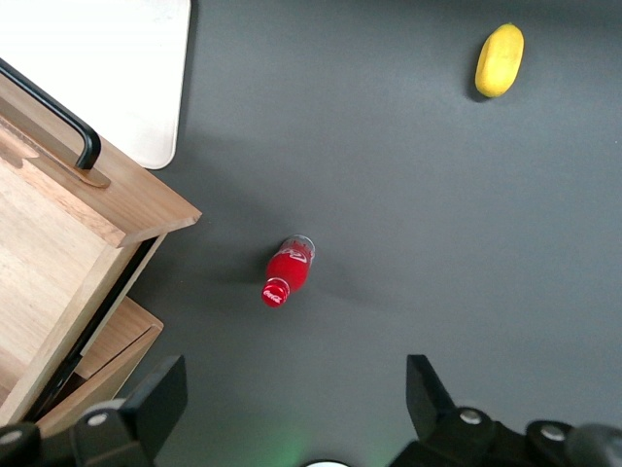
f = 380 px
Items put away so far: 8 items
Find out if the bottommost drawer seen at <106, 355> is farther than 22 centimeters from the camera
Return a boolean.
True
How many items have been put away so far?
8 items have been put away so far.
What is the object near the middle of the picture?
It is a small red bottle with a red cap.
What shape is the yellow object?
It is a rounded, elongated oval.
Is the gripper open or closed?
It is open.
